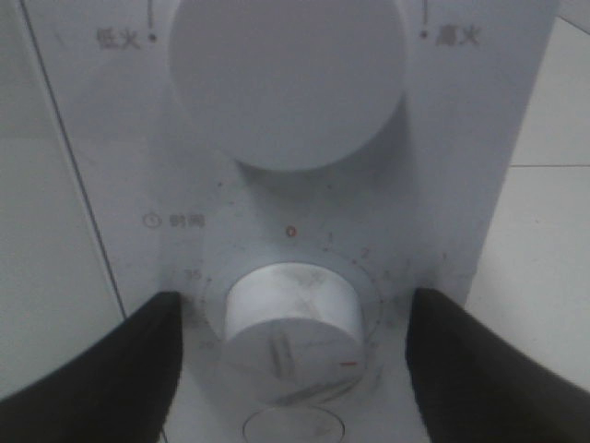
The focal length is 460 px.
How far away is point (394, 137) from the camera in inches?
3.75

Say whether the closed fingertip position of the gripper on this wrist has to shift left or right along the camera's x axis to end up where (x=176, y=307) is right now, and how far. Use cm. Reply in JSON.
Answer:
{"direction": "left", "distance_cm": 2.9}

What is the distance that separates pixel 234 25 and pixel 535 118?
47.5cm

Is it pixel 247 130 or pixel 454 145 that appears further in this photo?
pixel 454 145

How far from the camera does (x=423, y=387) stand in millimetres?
110

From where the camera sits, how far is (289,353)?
10.6 centimetres

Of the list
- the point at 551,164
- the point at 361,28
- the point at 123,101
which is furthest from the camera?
the point at 551,164

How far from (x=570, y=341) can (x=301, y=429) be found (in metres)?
0.171

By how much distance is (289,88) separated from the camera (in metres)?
0.073

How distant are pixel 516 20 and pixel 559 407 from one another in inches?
2.56

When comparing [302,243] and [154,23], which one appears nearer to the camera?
[154,23]

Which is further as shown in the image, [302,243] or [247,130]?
[302,243]

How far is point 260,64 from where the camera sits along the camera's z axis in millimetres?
71

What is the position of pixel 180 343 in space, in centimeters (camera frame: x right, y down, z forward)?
(-2.9, 3.5, 11.5)

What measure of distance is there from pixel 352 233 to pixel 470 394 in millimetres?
41

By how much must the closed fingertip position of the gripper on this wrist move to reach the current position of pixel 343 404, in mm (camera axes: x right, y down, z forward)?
(15, 34, 29)

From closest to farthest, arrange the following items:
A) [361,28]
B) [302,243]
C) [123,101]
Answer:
1. [361,28]
2. [123,101]
3. [302,243]

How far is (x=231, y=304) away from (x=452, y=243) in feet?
0.186

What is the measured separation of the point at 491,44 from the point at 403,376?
0.331 ft

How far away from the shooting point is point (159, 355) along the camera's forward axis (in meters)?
0.100

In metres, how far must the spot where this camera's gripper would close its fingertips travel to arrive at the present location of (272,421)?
0.056

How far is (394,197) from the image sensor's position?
0.344ft

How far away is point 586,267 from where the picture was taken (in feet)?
0.977

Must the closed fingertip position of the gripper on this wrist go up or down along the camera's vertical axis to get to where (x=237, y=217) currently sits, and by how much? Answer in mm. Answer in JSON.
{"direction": "up", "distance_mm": 28}

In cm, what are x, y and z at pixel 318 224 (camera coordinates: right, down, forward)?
(0.5, 0.5, 10.7)

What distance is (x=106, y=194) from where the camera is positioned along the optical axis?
102 millimetres

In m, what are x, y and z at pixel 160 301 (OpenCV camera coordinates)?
(-0.031, 0.023, 0.107)
